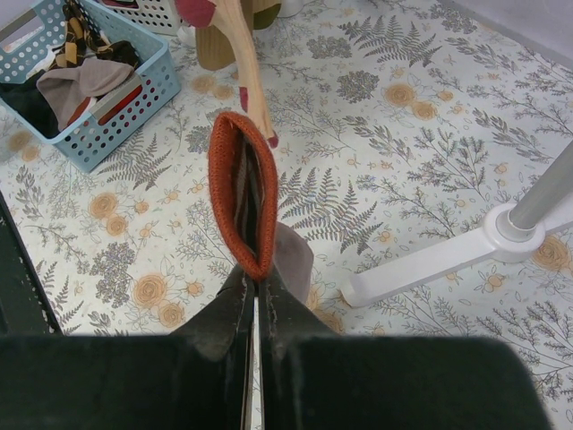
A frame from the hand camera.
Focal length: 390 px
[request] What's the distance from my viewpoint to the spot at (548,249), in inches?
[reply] The spot at (548,249) sits about 16.5 inches away.
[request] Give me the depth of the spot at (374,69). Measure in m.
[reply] Roughly 0.567 meters.
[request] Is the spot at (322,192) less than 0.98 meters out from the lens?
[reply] yes
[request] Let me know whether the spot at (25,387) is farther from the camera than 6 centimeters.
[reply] no
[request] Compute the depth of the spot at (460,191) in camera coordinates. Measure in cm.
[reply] Roughly 46.2 centimeters from the viewpoint.
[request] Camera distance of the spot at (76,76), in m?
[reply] The depth is 0.498 meters.
